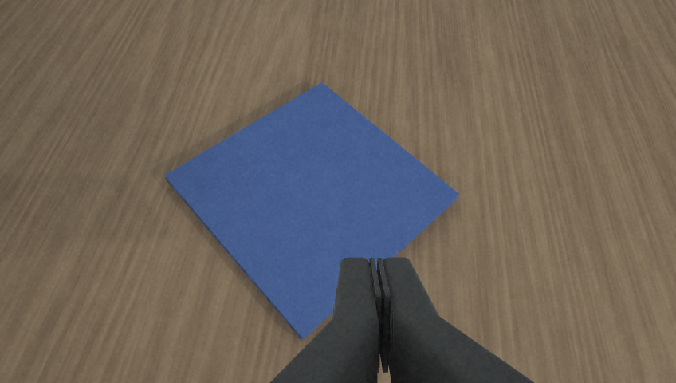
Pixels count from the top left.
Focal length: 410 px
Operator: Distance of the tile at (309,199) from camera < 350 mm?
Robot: Yes
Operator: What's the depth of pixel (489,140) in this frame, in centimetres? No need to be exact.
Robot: 23
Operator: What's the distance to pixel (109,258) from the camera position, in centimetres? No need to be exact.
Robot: 18
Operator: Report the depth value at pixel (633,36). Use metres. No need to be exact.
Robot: 0.29
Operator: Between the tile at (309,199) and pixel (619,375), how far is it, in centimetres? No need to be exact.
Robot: 15
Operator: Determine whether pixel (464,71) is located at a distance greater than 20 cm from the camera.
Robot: Yes
